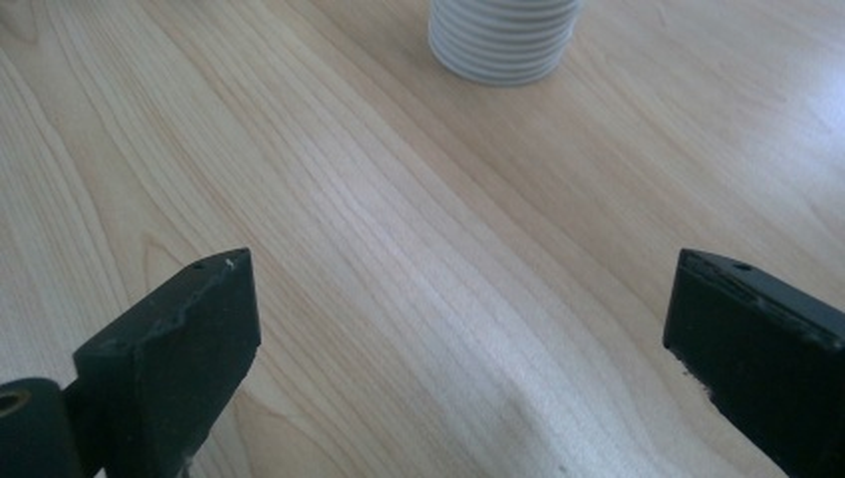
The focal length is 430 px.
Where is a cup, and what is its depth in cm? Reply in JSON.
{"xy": [497, 38], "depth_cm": 19.1}
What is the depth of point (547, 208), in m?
0.182
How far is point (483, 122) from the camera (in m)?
0.203
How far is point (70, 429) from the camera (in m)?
0.052
